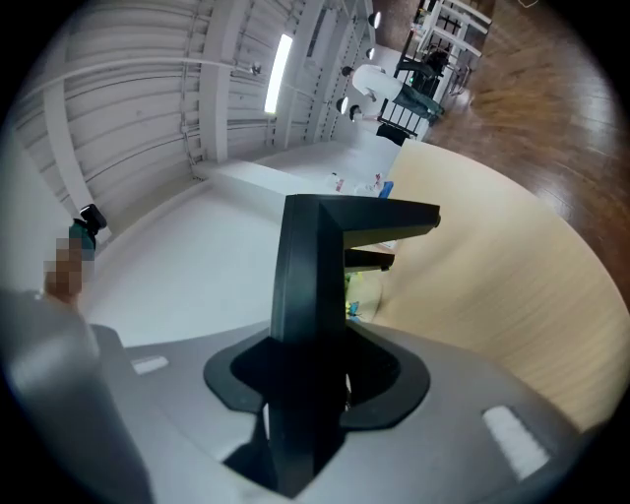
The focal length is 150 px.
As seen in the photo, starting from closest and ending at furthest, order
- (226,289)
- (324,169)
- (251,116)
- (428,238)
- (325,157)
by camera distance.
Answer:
(428,238) < (226,289) < (251,116) < (324,169) < (325,157)

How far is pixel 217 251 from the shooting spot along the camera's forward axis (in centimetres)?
104.5

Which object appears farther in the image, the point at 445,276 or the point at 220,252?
the point at 220,252

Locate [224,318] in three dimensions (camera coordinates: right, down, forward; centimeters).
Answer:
(-56.8, 43.0, 76.2)

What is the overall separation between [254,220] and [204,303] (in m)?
0.877

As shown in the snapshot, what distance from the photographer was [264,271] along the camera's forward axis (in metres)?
1.052

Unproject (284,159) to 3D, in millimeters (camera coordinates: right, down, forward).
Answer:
(-666, -1744, 2655)

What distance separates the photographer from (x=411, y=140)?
0.473 metres

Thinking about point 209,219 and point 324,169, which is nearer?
point 209,219

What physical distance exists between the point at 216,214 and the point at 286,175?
2.988ft

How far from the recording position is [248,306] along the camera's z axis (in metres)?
0.852

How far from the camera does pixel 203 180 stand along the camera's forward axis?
1.492 m

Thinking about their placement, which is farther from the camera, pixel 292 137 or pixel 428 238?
pixel 292 137

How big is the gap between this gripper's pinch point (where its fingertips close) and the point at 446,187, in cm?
29.1

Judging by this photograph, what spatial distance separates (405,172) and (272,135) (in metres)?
3.396

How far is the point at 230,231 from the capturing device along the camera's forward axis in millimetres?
1207

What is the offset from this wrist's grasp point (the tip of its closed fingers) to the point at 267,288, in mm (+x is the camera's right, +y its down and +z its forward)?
(-346, 231, 862)

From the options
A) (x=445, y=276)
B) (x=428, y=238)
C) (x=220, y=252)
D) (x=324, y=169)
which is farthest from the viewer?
(x=324, y=169)

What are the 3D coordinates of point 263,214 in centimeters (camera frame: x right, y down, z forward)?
(-57.4, -35.0, 146.6)

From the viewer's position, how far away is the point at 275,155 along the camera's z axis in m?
2.594

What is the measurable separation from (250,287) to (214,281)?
0.267m

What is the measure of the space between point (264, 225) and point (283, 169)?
1.507 meters

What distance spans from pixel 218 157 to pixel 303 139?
11.787 ft

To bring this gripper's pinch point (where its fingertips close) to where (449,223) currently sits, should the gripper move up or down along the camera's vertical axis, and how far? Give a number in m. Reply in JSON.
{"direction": "up", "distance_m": 0.087}

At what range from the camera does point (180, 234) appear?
103.7 centimetres

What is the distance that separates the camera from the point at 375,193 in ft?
6.013

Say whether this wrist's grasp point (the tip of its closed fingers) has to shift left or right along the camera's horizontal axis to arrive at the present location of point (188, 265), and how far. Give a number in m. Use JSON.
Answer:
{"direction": "left", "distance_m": 0.967}
